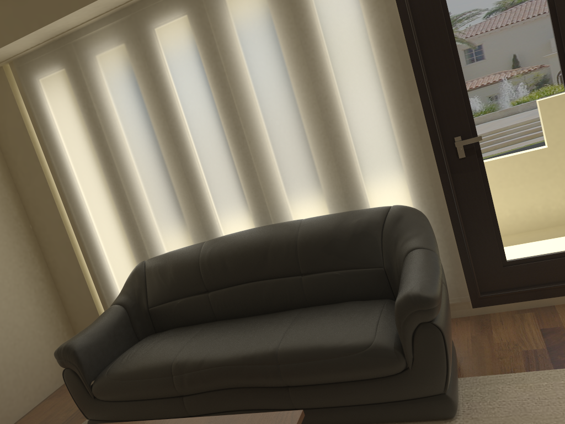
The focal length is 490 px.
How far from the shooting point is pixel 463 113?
9.46ft

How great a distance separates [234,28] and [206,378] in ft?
7.02

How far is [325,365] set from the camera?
2.36 m

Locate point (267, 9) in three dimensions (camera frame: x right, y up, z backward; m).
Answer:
(-0.09, 1.26, -3.05)

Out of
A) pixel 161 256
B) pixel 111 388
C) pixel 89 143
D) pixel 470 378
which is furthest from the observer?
pixel 89 143

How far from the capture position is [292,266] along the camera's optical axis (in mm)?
2977

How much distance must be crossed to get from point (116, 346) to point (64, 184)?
147 centimetres

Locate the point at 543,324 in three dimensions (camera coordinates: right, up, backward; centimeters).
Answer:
(150, -65, -281)

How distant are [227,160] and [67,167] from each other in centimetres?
139

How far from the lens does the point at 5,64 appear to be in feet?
12.6

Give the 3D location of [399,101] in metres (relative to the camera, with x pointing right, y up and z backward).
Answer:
(0.70, 0.66, -2.94)

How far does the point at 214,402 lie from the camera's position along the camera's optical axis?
2662 millimetres

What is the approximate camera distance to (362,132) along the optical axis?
306 centimetres

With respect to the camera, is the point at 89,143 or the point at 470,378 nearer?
the point at 470,378

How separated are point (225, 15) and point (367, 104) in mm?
1081

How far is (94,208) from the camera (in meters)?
3.88

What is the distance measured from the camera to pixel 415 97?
291 cm

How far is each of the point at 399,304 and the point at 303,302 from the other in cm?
90

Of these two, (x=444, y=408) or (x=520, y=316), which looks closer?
(x=444, y=408)

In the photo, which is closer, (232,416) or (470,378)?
(232,416)

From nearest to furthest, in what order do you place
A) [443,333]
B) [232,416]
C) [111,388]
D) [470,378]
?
1. [232,416]
2. [443,333]
3. [470,378]
4. [111,388]

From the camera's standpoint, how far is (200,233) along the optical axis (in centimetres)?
363

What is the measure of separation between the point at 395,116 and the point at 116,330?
7.43 ft
